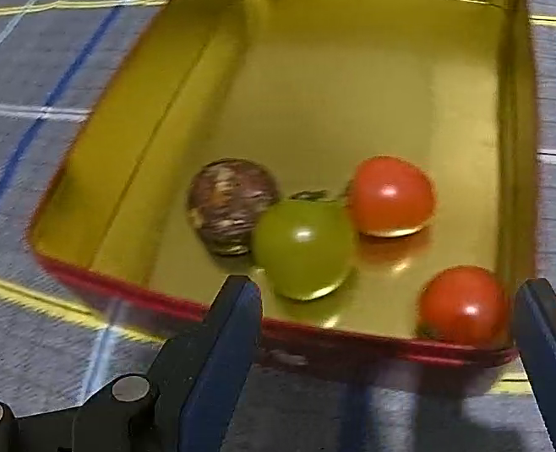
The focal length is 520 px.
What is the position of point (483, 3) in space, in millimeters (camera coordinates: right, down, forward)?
(122, -134, 276)

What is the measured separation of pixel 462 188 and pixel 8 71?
0.305 metres

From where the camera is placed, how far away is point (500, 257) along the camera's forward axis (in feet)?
0.635

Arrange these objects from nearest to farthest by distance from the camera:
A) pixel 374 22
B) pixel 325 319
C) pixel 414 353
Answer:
pixel 414 353, pixel 325 319, pixel 374 22

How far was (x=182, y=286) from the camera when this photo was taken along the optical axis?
0.212 metres

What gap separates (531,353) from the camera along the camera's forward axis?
0.095 metres

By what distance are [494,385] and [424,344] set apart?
0.050 metres

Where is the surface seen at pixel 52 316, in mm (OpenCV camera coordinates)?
(-101, 42, 214)

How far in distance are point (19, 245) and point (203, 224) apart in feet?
0.353

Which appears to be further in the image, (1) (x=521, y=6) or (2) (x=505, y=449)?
(1) (x=521, y=6)

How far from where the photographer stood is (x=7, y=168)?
10.55 inches

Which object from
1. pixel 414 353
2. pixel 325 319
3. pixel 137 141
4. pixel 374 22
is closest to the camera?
pixel 414 353

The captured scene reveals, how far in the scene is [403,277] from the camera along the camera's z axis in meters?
0.198

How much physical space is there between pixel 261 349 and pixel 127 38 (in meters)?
0.235

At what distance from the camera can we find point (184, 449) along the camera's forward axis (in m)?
0.074

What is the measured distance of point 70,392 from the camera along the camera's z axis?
0.195 meters

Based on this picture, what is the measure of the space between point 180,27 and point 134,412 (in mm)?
223

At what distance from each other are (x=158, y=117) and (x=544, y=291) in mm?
208

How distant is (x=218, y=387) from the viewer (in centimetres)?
9.0

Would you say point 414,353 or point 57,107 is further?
point 57,107

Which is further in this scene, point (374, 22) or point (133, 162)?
point (374, 22)

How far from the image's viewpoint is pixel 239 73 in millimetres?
274

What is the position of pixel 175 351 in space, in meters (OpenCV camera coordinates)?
(-0.019, 0.023, 0.093)
